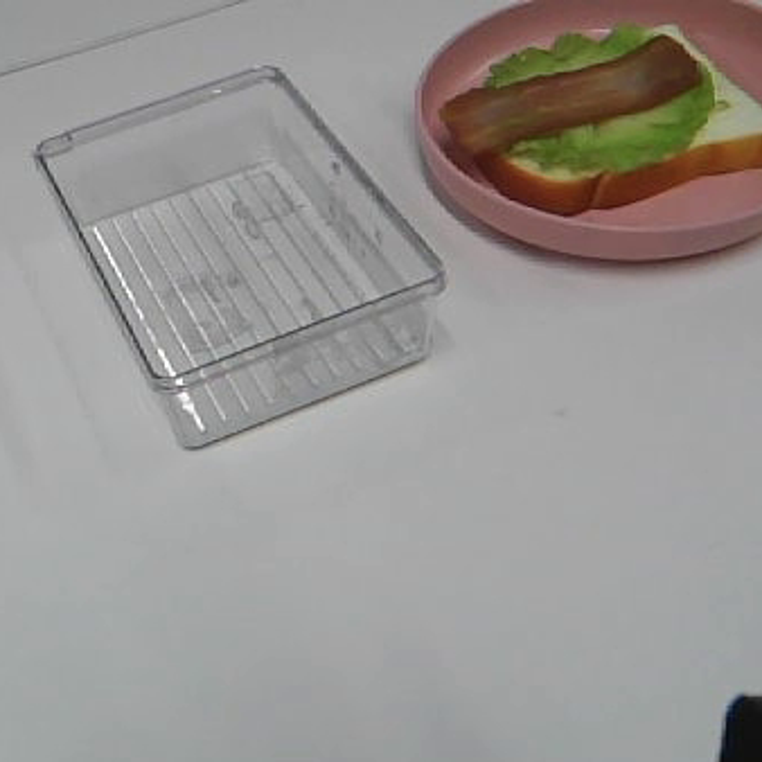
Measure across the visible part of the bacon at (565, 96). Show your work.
Real size ≈ 12.5 cm
Opposite edges: (452, 130), (692, 60)
Apparent size = √((692 - 452)² + (130 - 60)²) = 250 px
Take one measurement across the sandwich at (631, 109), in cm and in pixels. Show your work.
Real size ≈ 14.2 cm
Opposite edges: (466, 153), (734, 83)
Apparent size = √((734 - 466)² + (153 - 83)²) = 277 px
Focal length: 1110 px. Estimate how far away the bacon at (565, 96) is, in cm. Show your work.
Depth = focal length × real size / apparent size = 1110 × 12.5 / 250 = 55.5 cm
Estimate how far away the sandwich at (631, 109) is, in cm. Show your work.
Depth = focal length × real size / apparent size = 1110 × 14.2 / 277 = 56.9 cm
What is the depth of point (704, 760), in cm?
37.3
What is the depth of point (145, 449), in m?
0.485
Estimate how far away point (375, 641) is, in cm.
41.4
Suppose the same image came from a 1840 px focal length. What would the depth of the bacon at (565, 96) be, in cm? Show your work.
Depth = focal length × real size / apparent size = 1840 × 12.5 / 250 = 92.0 cm
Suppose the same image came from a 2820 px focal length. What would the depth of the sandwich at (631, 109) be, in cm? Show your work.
Depth = focal length × real size / apparent size = 2820 × 14.2 / 277 = 144.6 cm
